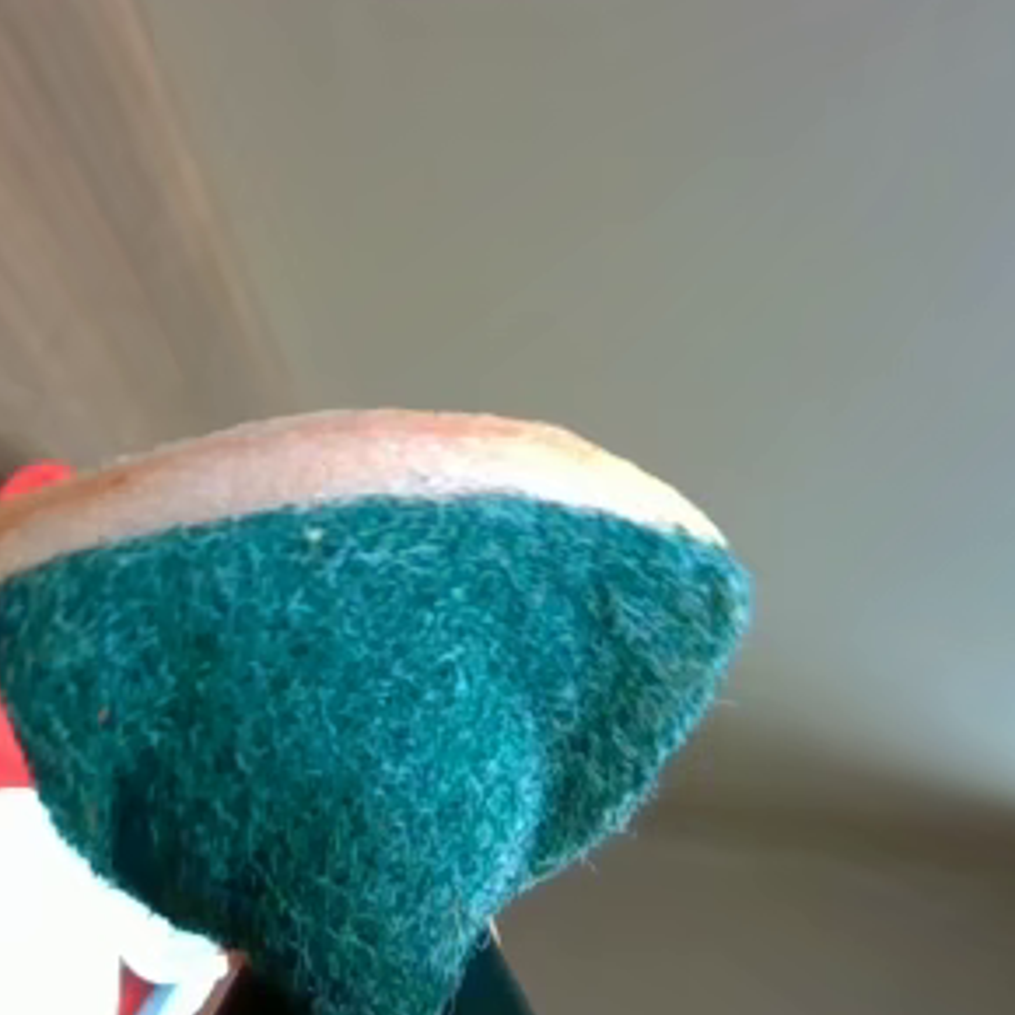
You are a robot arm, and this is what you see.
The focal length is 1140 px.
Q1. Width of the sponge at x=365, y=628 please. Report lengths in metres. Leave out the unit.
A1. 0.046

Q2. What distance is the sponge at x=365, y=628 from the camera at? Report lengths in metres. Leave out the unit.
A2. 0.075

